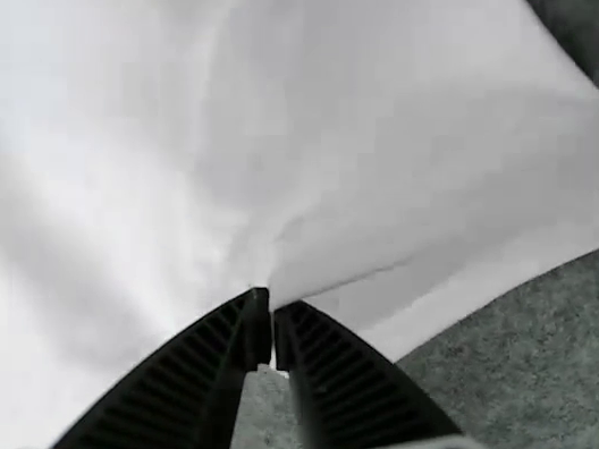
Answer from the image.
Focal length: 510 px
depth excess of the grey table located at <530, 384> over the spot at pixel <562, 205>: 34 millimetres.
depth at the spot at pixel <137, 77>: 144 millimetres.
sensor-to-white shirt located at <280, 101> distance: 143 millimetres.
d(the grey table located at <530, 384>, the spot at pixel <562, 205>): 71 millimetres.
